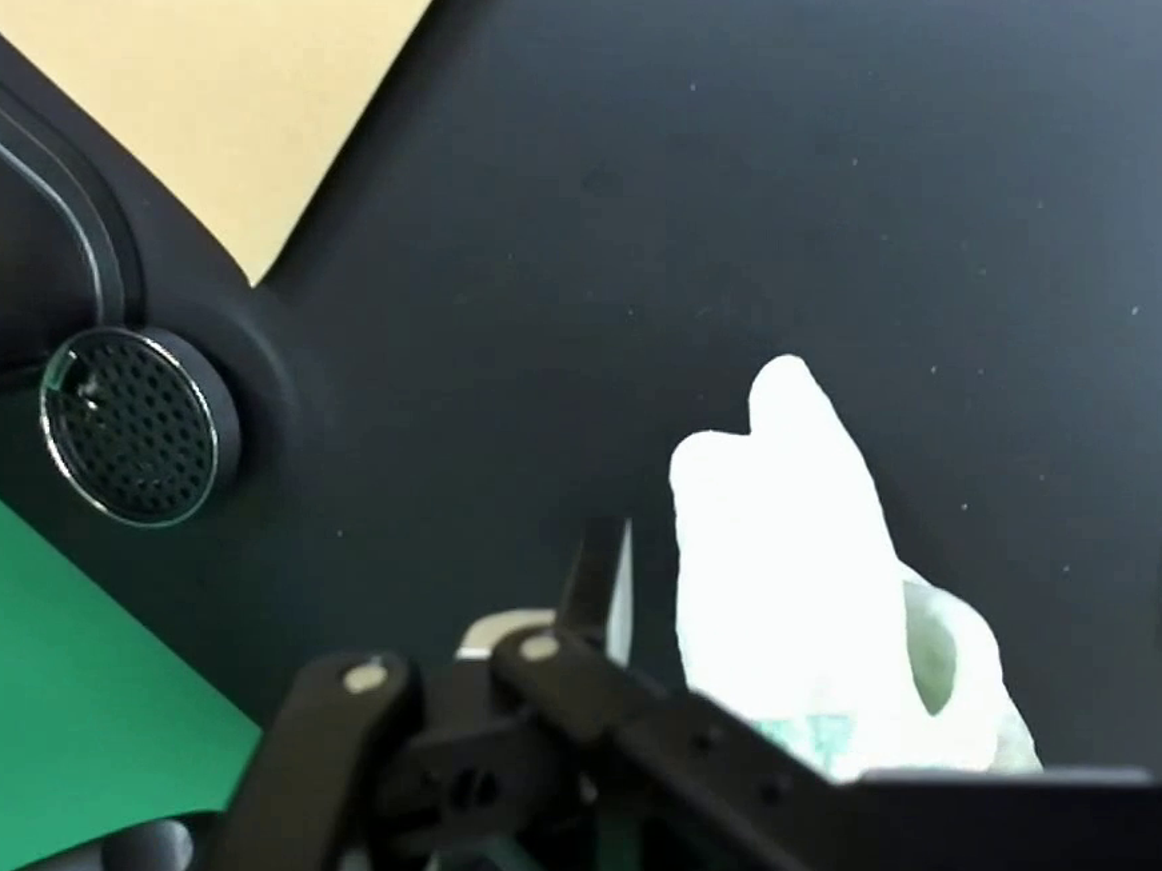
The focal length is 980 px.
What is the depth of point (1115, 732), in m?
0.395
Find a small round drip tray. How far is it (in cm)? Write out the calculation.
Location: (136, 404)
Edge pixels: (62, 345), (211, 494)
Span in the image = sqrt((211 - 62)^2 + (494 - 345)^2) = 211 px
Physical span: about 9.1 cm
Depth = focal length * physical span / span in the image = 980 * 9.1 / 211 = 42.3 cm
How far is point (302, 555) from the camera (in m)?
0.471
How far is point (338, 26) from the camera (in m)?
0.380
